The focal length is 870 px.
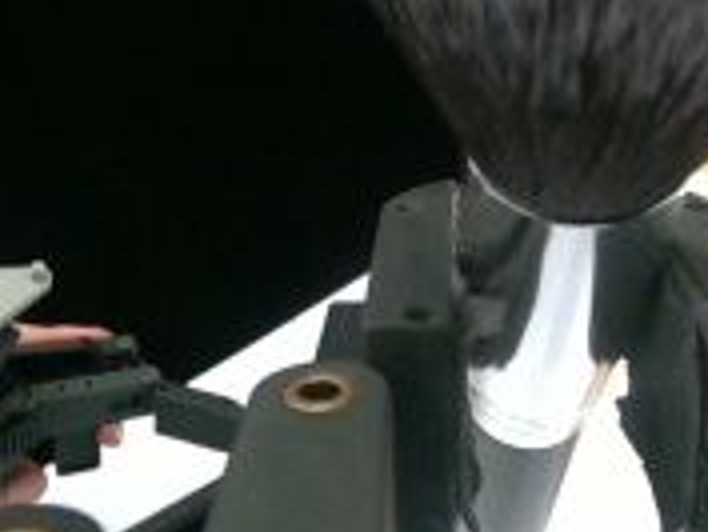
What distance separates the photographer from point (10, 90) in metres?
1.094

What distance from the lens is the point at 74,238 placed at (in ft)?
3.877

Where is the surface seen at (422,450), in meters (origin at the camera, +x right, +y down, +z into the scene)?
(0.006, 0.016, 0.079)

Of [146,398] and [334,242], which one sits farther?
[334,242]

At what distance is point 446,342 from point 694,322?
2.3 centimetres

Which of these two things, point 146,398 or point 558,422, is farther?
point 146,398

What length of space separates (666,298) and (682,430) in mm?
13

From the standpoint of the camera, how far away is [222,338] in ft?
4.277

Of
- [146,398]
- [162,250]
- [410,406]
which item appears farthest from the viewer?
[162,250]

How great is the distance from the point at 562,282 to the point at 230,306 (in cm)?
122.4

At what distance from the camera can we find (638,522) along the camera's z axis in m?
0.328

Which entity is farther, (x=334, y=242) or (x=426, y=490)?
(x=334, y=242)

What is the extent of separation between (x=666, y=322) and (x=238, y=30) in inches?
45.25

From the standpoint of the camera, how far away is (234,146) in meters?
1.219

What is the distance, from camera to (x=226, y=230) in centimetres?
125.3

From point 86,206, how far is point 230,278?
8.66 inches

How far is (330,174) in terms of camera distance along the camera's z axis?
4.198 ft

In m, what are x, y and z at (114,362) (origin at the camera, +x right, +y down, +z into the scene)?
(-0.098, 0.039, 0.380)

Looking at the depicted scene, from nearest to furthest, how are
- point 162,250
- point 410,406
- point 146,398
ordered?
point 410,406
point 146,398
point 162,250

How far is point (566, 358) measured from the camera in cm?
8.9

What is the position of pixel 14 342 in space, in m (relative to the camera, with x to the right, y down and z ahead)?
(-0.122, 0.027, 0.336)

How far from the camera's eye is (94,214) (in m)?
1.180
